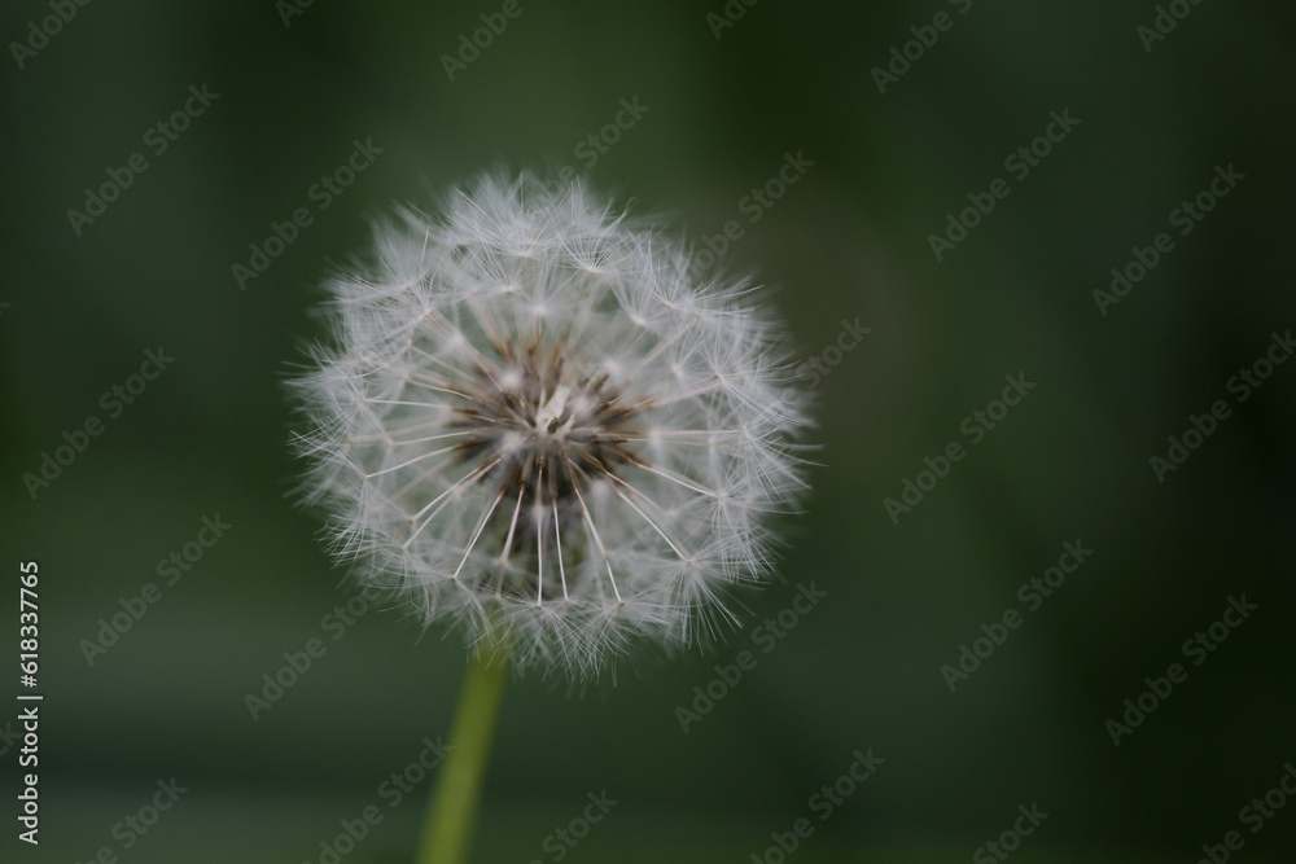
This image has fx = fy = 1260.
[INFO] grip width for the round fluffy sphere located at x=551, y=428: 4.5 cm
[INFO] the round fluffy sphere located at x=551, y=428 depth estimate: 10.2 cm
